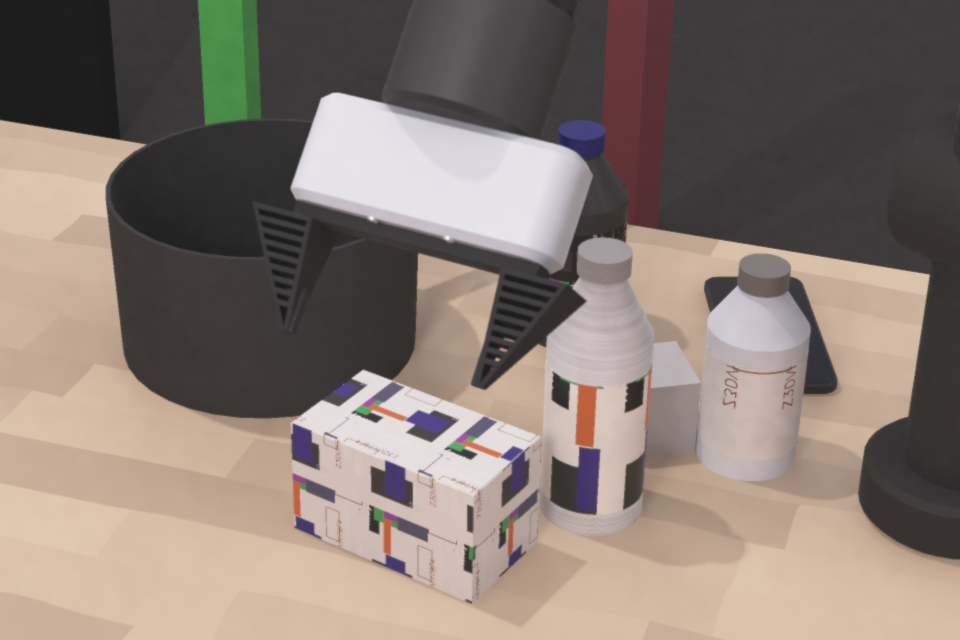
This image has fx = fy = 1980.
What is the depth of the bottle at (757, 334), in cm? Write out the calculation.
Physical size ≈ 13.8 cm
Edge pixels: (742, 479), (766, 254)
Apparent size = √((766 - 742)² + (479 - 254)²) = 226 px
Distance = focal length × physical size / apparent size = 1980 × 13.8 / 226 = 120.9 cm
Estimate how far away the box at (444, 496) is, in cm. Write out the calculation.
Physical size ≈ 14.8 cm
Edge pixels: (291, 439), (537, 531)
Apparent size = √((537 - 291)² + (531 - 439)²) = 263 px
Distance = focal length × physical size / apparent size = 1980 × 14.8 / 263 = 111.4 cm
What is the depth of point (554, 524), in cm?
114.9
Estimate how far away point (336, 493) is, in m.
1.109
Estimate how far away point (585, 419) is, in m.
1.102
